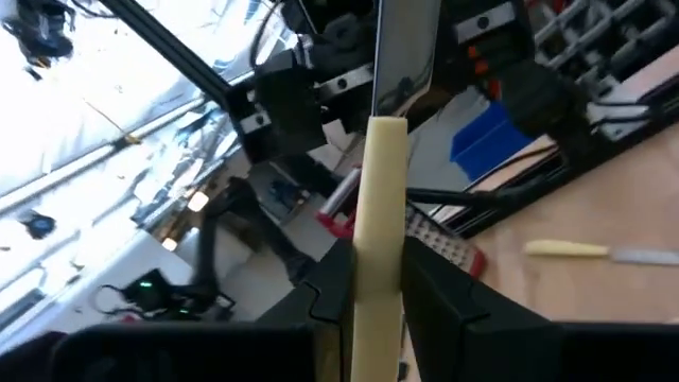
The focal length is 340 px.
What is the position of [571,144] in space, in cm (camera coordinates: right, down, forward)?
(33.8, -6.8, 49.5)

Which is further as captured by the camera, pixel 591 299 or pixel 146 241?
pixel 146 241

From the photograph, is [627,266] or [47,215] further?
[47,215]

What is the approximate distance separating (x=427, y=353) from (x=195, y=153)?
15.996 feet

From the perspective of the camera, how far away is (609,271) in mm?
364

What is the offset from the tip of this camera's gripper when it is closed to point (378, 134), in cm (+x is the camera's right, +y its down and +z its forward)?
(0.1, -3.6, -0.7)

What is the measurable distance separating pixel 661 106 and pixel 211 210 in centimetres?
74.3

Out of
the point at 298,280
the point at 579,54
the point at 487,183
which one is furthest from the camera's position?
the point at 579,54

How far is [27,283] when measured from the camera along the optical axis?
11.468 ft

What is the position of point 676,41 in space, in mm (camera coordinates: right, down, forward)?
(1613, -718, 1627)

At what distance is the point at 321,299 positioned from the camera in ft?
0.212

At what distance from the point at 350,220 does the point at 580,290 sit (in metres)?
0.298

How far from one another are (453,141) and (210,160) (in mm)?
3403

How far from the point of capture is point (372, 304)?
9.8 centimetres

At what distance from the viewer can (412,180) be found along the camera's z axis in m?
3.770

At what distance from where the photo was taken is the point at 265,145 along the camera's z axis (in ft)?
0.776

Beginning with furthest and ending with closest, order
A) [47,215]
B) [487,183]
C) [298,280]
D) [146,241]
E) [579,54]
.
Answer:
[146,241]
[47,215]
[579,54]
[298,280]
[487,183]

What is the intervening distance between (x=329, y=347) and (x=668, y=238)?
443mm

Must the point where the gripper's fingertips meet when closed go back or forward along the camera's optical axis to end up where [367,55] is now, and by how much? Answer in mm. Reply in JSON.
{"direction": "forward", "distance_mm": 94}

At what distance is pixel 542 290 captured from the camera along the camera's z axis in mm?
416

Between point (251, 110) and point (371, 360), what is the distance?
185 millimetres

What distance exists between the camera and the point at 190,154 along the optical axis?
4.488 metres

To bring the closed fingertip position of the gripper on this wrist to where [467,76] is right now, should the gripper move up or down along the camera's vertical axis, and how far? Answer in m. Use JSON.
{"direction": "up", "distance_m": 0.080}

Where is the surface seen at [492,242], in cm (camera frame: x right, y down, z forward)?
(25.1, 8.5, 56.2)

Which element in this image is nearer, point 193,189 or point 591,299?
point 591,299

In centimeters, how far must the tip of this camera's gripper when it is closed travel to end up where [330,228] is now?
40.0

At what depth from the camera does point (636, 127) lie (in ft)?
1.486
